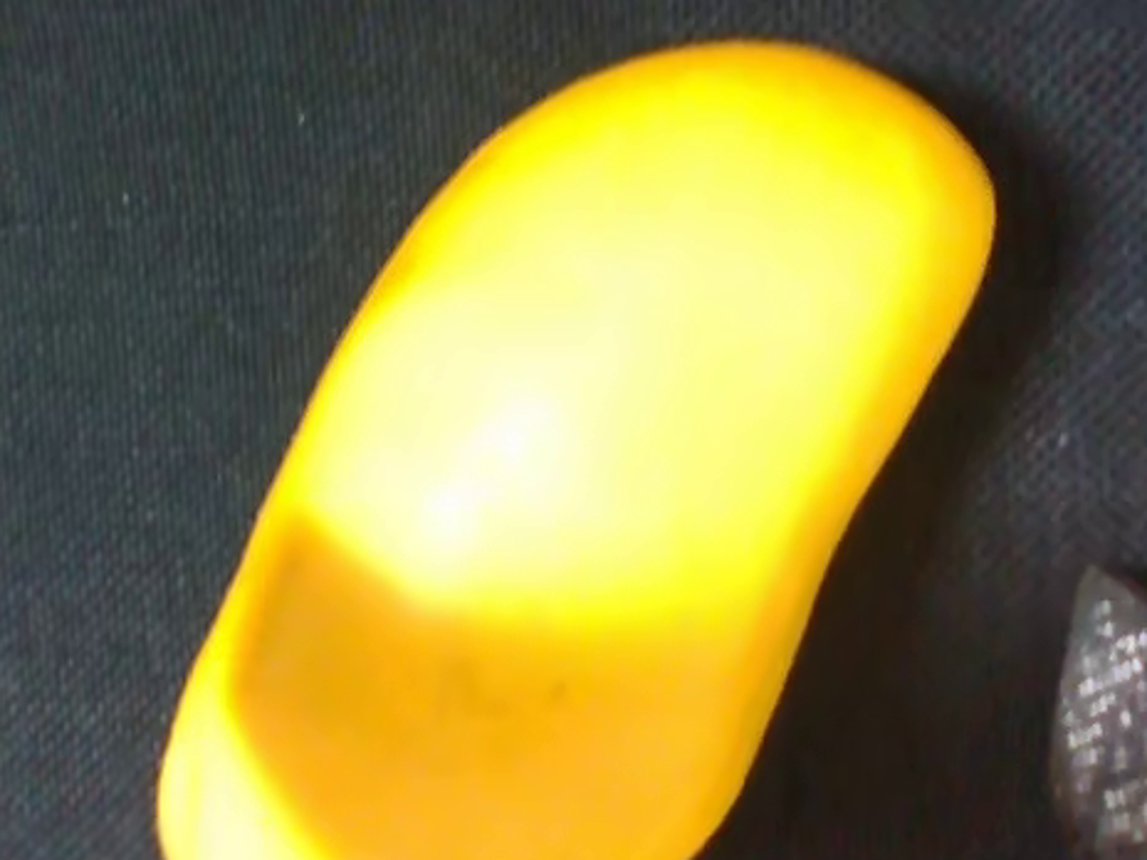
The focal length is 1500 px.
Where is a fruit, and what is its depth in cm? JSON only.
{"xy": [589, 480], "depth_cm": 14.4}
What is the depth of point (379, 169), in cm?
20.1
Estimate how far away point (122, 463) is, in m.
0.21
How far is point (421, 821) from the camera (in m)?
0.15
